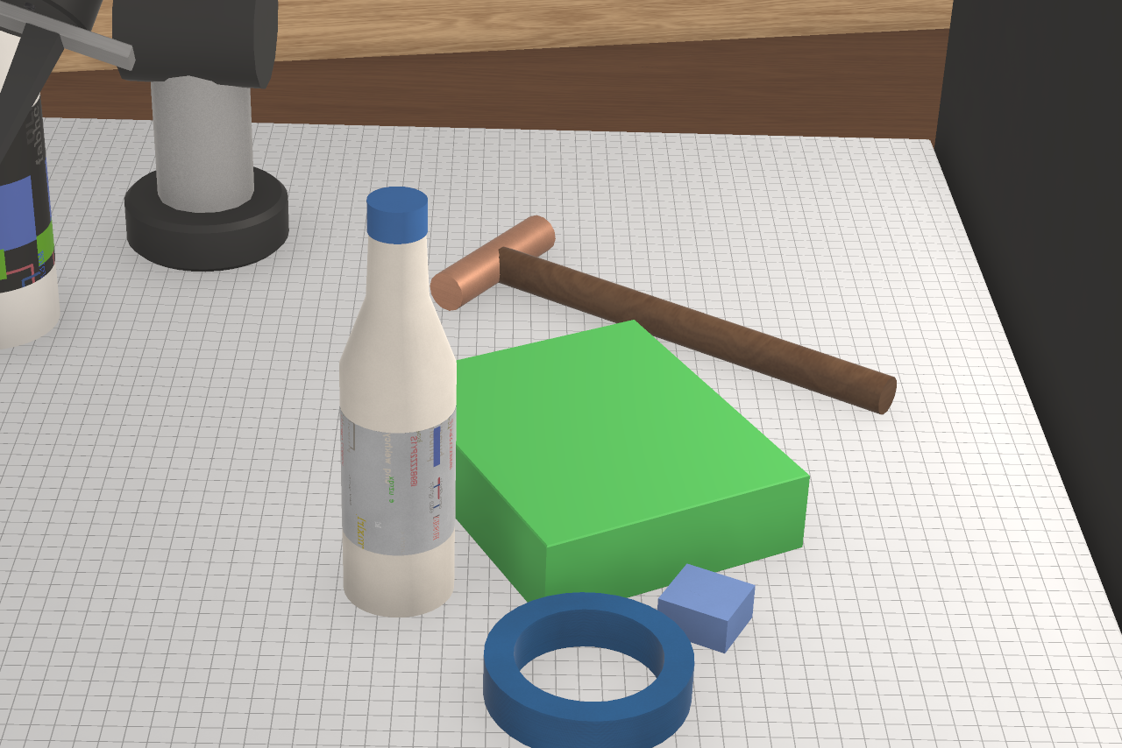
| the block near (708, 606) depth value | 1.15 m. |
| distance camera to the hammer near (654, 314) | 1.43 m. |
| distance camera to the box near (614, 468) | 1.22 m. |
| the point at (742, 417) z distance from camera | 1.27 m. |
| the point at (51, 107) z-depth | 3.42 m. |
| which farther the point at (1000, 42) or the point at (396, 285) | The point at (1000, 42). |
